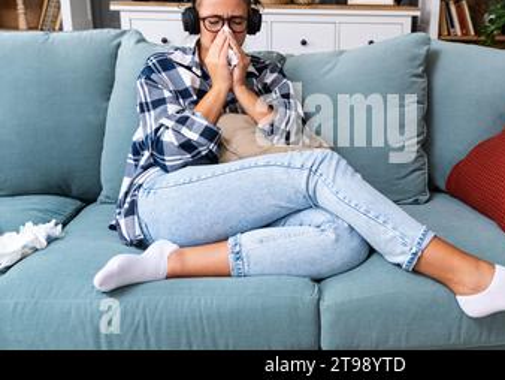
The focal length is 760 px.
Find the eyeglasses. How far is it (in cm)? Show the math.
Position in the image: (220, 23)
Edges: (200, 20), (247, 24)
Span in the image = √((247 − 200)² + (24 − 20)²) = 47 px
Real span ≈ 12.9 cm
Distance = focal length × real span ÷ span in the image = 760 × 12.9 ÷ 47 = 208.6 cm
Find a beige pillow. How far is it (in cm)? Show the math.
Position in the image: (254, 141)
Edges: (223, 136), (330, 147)
Span in the image = √((330 − 223)² + (147 − 136)²) = 108 px
Real span ≈ 28.5 cm
Distance = focal length × real span ÷ span in the image = 760 × 28.5 ÷ 108 = 200.6 cm
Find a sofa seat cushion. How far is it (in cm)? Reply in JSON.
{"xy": [437, 310], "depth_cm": 173.9}
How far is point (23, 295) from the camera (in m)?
1.703
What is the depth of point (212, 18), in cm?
206.7
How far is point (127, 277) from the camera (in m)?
1.706
